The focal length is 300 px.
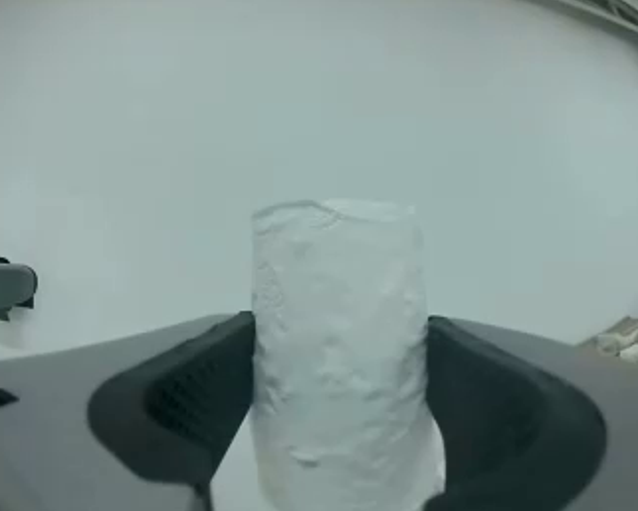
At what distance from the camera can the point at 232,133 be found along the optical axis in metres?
0.865

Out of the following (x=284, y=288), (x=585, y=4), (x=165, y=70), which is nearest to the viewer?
(x=284, y=288)

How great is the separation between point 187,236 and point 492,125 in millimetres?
1167

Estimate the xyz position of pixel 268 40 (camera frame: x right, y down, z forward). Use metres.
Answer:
(-0.199, -0.739, 0.868)

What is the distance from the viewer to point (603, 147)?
3.552 feet

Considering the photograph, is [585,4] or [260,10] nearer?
[260,10]

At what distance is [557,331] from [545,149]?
2.547ft

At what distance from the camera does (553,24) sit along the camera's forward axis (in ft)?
3.438

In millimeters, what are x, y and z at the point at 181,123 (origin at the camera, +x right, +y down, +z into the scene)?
(-446, -391, 845)

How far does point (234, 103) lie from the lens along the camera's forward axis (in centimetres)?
86.3

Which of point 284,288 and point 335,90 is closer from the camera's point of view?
point 284,288

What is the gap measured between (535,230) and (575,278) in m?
0.318

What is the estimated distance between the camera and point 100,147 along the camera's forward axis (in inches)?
32.12

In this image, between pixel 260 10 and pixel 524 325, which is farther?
pixel 524 325

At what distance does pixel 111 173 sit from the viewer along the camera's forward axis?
0.825 meters

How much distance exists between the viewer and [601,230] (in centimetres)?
107.2

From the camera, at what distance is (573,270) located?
3.425 feet

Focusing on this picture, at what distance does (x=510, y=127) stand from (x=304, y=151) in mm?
859

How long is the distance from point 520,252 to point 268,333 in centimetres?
117.4

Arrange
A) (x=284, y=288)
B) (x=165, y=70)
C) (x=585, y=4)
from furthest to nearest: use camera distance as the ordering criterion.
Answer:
(x=585, y=4) → (x=165, y=70) → (x=284, y=288)

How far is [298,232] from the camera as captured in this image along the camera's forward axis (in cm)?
10.6

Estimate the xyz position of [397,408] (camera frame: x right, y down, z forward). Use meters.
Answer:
(0.028, 0.060, 0.113)

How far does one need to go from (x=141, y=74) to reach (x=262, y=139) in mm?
497
